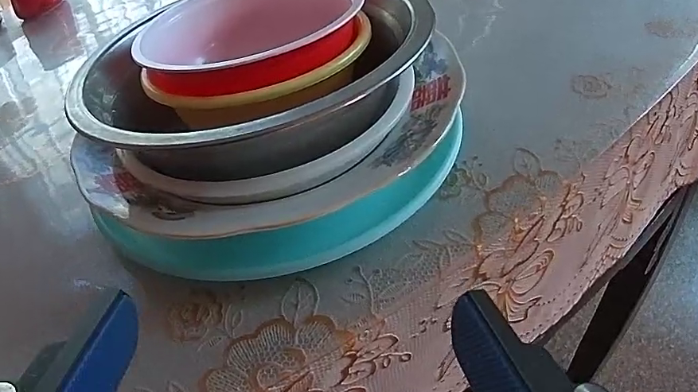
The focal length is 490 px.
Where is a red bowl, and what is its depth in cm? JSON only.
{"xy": [279, 67], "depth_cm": 19.0}
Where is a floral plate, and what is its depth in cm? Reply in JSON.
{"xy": [107, 186], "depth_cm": 20.7}
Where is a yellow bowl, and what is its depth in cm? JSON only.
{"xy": [200, 110], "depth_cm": 20.1}
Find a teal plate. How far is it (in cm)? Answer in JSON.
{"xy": [284, 250], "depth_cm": 17.6}
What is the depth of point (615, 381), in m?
0.803
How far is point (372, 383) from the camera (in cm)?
19.8
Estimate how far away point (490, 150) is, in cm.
22.9
